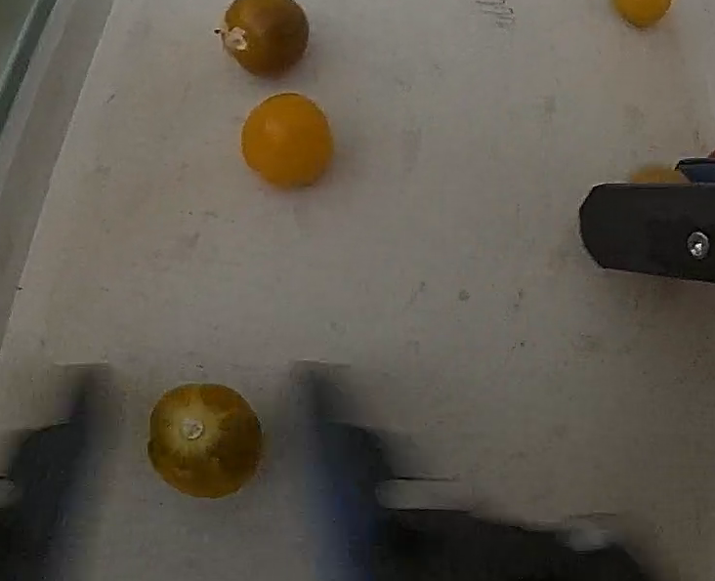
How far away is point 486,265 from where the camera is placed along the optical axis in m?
0.146

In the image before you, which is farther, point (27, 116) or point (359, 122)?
point (359, 122)

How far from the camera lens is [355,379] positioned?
135 mm

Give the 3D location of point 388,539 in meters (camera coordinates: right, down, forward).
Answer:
(0.006, 0.033, 0.076)

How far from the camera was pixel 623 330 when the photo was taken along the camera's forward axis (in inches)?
5.79

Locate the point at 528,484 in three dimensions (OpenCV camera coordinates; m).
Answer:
(0.042, 0.045, 0.134)

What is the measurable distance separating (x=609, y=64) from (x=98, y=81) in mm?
156

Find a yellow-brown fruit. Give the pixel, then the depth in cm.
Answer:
(205,439), 10.8 cm

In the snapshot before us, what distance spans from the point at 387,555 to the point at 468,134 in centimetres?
11.4

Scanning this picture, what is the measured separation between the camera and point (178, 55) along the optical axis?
0.503ft

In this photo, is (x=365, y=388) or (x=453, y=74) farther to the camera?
(x=453, y=74)

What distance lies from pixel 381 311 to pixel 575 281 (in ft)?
0.171

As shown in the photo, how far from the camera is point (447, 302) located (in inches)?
5.62

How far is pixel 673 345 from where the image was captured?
14.8 centimetres

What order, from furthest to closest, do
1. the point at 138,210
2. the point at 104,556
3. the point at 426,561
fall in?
1. the point at 138,210
2. the point at 104,556
3. the point at 426,561

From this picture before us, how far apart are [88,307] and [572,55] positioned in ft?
0.514

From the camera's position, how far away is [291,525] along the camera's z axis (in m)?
0.125

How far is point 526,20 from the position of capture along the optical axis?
0.560 ft
